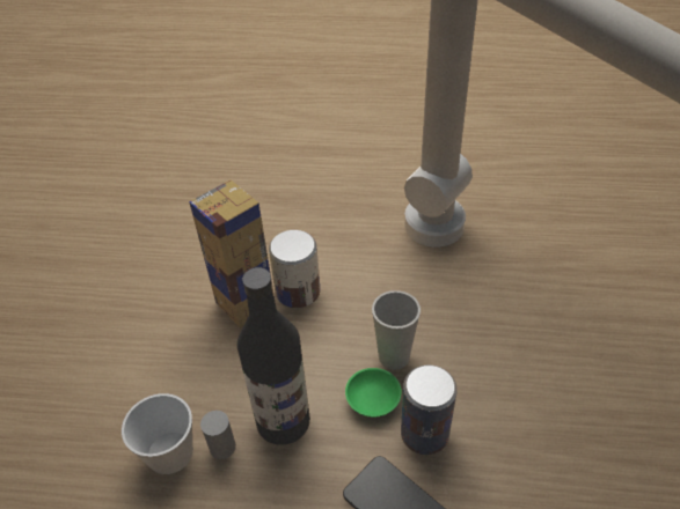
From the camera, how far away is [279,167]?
52.26 inches

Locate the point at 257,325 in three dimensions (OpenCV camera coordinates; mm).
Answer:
(-93, 81, 759)

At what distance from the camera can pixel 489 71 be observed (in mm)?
1542

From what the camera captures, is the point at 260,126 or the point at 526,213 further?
the point at 260,126

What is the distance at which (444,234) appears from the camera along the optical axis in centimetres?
113.8

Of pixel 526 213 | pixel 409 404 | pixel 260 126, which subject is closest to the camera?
pixel 409 404

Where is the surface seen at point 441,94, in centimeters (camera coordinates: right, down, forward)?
(14.6, -23.0, 96.5)

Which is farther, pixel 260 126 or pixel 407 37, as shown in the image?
pixel 407 37

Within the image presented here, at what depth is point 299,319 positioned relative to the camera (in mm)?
1063

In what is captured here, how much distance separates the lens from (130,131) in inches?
56.17

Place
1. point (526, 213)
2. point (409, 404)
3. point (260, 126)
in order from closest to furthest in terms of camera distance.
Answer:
point (409, 404) < point (526, 213) < point (260, 126)

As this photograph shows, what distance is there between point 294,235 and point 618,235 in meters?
0.567

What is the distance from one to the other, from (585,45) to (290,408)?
565 millimetres

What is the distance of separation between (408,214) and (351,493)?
500 millimetres

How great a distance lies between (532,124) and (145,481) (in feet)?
3.309

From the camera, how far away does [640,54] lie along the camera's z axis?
0.744m

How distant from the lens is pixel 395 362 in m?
0.976

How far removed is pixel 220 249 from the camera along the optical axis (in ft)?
3.050

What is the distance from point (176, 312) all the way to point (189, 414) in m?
0.255

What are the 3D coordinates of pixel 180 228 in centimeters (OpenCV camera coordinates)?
(-28.9, -4.7, 121.6)

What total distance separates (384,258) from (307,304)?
164 mm

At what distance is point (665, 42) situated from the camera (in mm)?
734
